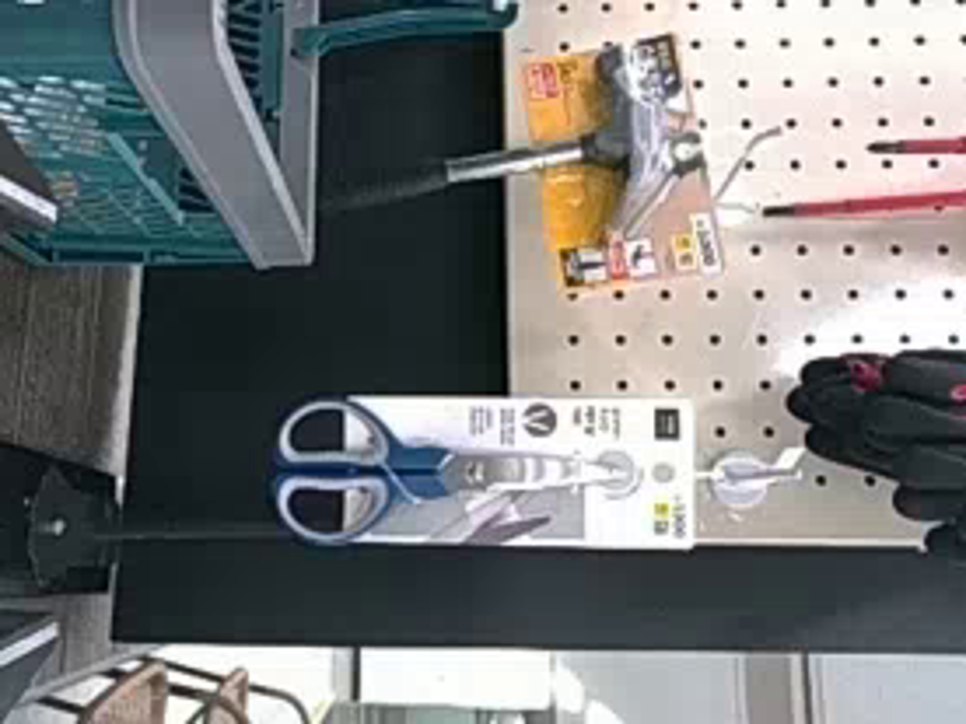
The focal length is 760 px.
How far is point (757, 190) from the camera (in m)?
0.487
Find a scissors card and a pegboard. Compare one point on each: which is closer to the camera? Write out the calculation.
Scissors card: at (544, 473), depth ≈ 41.9 cm
Pegboard: at (859, 264), depth ≈ 47.6 cm
Depths: 41.9 < 47.6
Closer: scissors card
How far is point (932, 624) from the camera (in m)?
0.499
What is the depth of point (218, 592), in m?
0.545
